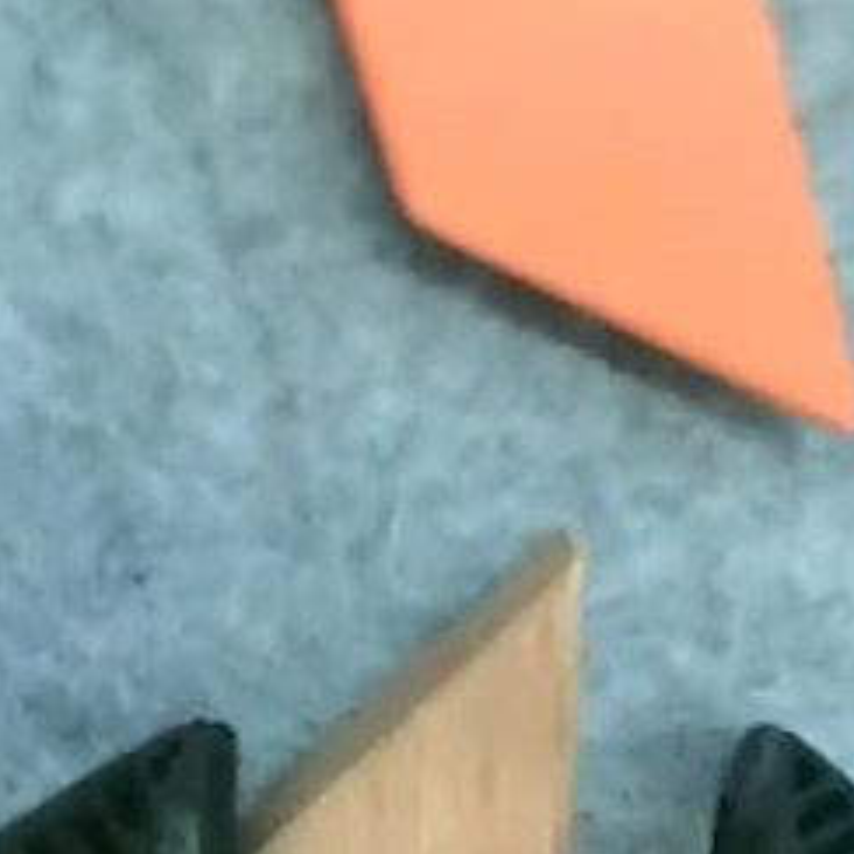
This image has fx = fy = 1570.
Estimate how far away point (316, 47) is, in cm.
10.8
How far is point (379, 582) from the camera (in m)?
0.119
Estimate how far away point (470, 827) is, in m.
0.116
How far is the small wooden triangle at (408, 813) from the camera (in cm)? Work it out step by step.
Actual size ~ 2.4 cm
Edge pixels: (253, 805), (568, 823)
Apparent size = sqrt((568 - 253)**2 + (823 - 805)**2) = 316 px
Depth = focal length * actual size / apparent size = 1570 * 2.4 / 316 = 11.9 cm
